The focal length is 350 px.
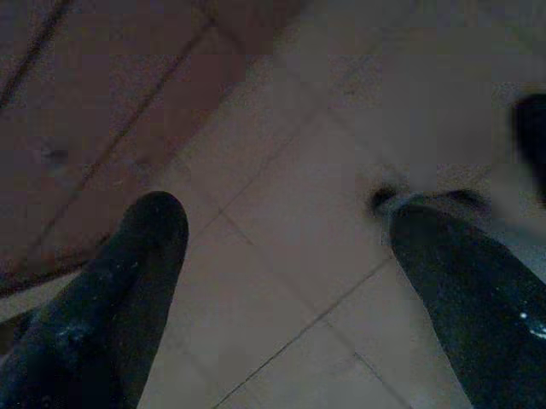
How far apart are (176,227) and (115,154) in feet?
1.495

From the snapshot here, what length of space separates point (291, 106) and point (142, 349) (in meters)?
0.599

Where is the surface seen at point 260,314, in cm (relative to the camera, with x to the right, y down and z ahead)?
(-3.1, 22.6, 70.6)

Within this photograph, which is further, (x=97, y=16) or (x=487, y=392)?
(x=97, y=16)

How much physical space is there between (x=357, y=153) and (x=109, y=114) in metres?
0.404

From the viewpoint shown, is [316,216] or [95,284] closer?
[95,284]

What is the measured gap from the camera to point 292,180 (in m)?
0.656

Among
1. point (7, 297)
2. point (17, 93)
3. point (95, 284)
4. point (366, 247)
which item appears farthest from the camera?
point (366, 247)

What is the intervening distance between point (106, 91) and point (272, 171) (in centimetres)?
34.4

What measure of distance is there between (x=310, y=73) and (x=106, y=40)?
37.3cm

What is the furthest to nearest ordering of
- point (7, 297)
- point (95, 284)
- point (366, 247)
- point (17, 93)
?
1. point (366, 247)
2. point (7, 297)
3. point (17, 93)
4. point (95, 284)

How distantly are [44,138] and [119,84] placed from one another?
96 mm

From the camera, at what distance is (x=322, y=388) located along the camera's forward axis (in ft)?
2.270

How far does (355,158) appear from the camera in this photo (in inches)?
24.55

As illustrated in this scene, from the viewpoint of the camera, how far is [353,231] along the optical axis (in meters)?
0.640

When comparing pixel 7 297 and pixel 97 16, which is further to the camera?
pixel 7 297

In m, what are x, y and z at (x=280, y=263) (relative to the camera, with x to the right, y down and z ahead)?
(0.009, 0.118, 0.684)

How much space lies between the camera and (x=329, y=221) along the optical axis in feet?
2.127

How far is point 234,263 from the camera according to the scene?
0.712 m

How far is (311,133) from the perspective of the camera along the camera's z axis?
0.635 meters

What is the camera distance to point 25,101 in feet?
0.998

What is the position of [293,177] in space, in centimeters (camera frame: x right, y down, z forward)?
(3.4, -4.9, 65.4)

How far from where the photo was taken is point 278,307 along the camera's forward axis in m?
0.697
